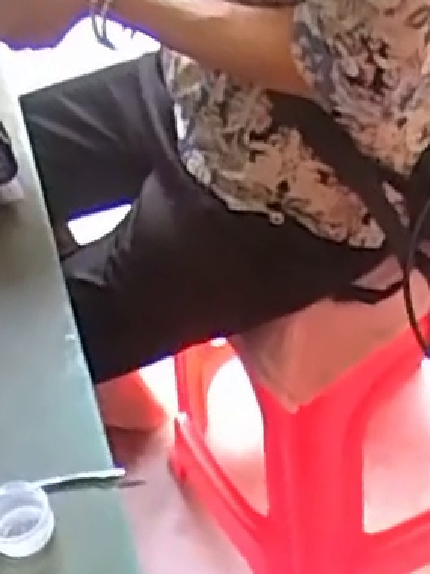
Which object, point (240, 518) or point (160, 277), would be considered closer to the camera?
point (160, 277)

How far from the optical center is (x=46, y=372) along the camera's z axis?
2.275ft

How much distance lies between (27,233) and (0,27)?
0.176 meters

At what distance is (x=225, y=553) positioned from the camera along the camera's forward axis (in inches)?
48.87

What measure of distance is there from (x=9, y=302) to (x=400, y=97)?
32.0 cm

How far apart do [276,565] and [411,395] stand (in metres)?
0.373

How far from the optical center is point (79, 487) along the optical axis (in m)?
0.588

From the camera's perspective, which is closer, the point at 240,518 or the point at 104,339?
the point at 104,339

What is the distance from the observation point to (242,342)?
0.920 metres

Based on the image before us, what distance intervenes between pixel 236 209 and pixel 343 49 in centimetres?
20.9

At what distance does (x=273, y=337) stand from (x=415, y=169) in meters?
0.189

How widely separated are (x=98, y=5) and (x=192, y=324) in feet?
0.949

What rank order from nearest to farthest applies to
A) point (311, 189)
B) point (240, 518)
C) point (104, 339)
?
point (311, 189) < point (104, 339) < point (240, 518)

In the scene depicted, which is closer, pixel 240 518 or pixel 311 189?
pixel 311 189

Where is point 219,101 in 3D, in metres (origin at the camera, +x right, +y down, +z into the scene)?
(0.003, -0.152, 0.829)

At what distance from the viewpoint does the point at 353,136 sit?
2.631 feet

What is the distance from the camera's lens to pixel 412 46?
2.183 ft

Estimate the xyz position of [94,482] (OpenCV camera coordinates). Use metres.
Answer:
(-0.074, 0.120, 0.595)

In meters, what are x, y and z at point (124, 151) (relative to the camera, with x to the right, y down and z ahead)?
(-0.096, -0.141, 1.048)

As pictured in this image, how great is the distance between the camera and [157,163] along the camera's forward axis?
3.117 ft

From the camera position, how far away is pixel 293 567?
1064 millimetres

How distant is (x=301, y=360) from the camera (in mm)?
885

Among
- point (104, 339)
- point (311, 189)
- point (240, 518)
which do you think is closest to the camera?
point (311, 189)
